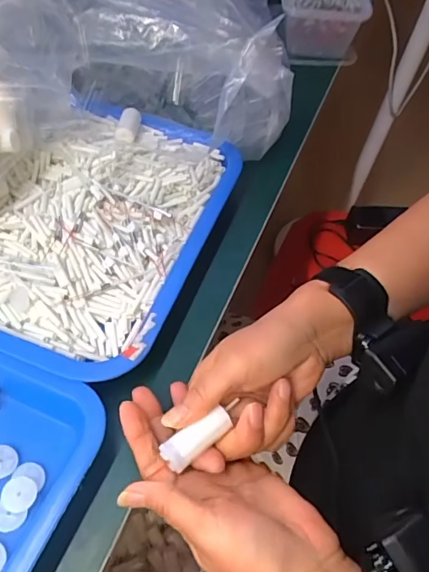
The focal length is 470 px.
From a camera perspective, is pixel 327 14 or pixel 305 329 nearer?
pixel 305 329

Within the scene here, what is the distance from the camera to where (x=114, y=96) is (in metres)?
0.546

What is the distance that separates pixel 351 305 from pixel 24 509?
10.20 inches

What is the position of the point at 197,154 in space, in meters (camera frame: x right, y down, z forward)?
(-0.018, -0.137, 0.485)

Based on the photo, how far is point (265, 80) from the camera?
45.8 centimetres

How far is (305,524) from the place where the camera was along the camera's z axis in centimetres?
27.8

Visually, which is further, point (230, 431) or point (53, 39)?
point (53, 39)

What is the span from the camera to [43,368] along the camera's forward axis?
0.337m

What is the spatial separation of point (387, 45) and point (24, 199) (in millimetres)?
1052

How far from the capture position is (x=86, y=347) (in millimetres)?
377

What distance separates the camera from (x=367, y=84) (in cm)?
121.7

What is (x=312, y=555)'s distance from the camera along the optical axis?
259mm

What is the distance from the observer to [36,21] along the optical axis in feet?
1.368

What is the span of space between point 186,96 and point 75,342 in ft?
1.015

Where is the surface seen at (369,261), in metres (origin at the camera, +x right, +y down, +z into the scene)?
(0.121, -0.019, 0.367)

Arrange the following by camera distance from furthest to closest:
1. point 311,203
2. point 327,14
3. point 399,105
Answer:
point 311,203, point 399,105, point 327,14

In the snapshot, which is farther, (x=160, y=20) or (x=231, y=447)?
(x=160, y=20)

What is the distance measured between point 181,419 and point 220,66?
1.121 feet

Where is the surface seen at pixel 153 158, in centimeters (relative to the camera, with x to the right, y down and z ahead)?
(-6.1, -12.9, 47.3)

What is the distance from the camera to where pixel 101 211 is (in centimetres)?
43.5

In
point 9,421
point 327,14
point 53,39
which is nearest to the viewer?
point 9,421

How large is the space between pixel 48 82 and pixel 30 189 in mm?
101

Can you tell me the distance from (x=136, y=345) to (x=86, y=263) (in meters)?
0.102
